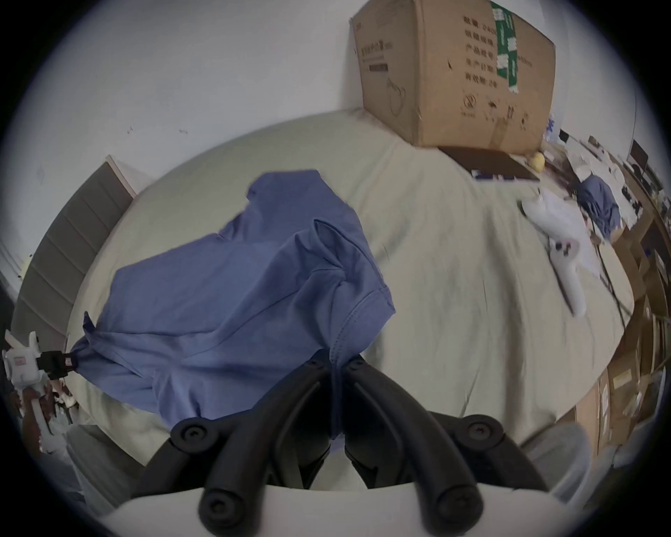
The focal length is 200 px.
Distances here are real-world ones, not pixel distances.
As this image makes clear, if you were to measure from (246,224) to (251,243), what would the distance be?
4.9 centimetres

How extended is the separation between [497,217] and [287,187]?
1.161 feet

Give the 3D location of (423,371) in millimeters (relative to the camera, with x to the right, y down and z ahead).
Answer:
(80, 93, 154)

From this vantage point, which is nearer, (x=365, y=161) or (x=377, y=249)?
(x=377, y=249)

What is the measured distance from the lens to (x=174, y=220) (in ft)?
1.245

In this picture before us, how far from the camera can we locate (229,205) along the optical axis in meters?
0.355

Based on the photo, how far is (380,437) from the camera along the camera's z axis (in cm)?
5.4

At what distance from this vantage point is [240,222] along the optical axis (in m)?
0.288

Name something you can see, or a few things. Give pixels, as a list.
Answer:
- white controller (559,246)
- shirt (236,301)

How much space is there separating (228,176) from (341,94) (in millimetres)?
682

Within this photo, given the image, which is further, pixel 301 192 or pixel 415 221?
pixel 301 192

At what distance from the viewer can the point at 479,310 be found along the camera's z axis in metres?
0.174

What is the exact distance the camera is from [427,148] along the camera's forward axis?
1.275 ft

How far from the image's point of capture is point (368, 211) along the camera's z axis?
27.9 centimetres

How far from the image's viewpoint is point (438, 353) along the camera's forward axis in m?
0.161

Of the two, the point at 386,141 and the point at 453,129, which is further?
the point at 386,141

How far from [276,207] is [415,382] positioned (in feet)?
0.965

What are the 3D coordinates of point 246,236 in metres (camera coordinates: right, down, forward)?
(-0.129, -0.046, 0.268)
